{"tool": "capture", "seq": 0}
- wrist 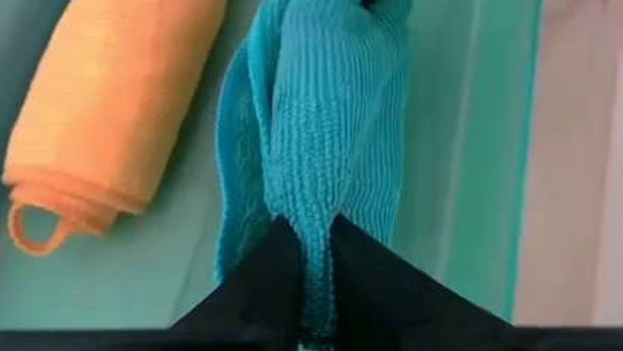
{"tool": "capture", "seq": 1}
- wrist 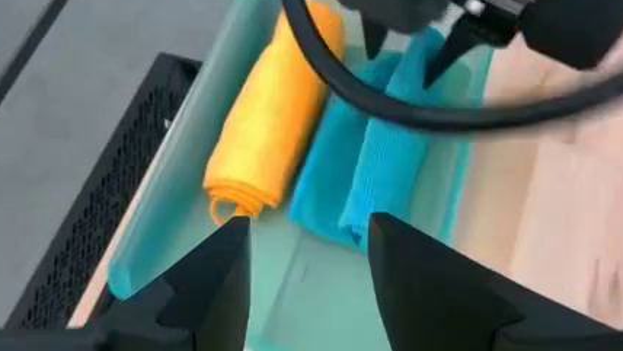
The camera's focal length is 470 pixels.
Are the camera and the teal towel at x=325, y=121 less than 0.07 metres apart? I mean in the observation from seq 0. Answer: No.
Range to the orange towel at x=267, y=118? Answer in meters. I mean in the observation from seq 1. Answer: 0.302 metres.
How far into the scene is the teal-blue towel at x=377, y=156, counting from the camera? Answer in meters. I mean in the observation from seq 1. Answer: 0.285 metres.
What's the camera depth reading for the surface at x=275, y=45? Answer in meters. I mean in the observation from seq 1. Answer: 0.319 metres.
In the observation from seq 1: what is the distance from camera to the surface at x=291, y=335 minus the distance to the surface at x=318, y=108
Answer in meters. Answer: -0.043 metres.
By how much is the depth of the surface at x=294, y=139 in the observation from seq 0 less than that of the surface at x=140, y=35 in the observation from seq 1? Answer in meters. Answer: 1.058 metres.
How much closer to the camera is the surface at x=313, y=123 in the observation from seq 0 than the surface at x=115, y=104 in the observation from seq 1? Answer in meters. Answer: 1.003 metres.
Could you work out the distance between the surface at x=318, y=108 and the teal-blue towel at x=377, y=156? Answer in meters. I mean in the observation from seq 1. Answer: 0.063 metres.
